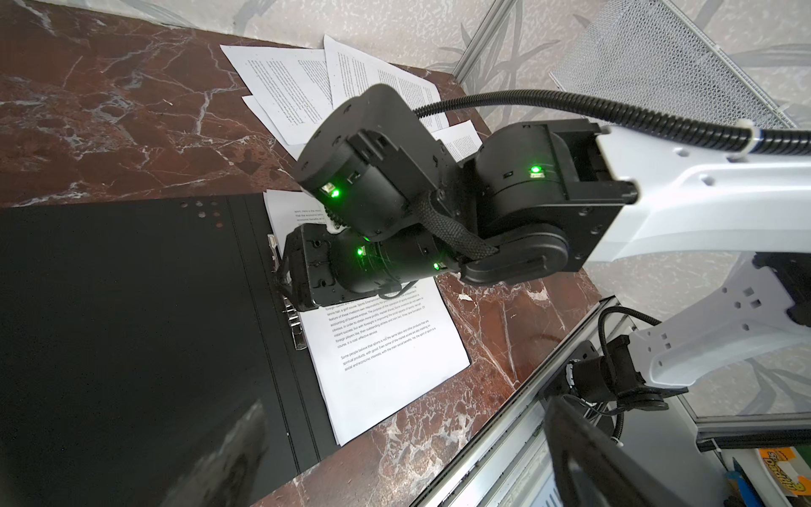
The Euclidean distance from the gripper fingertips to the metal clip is 261 mm.
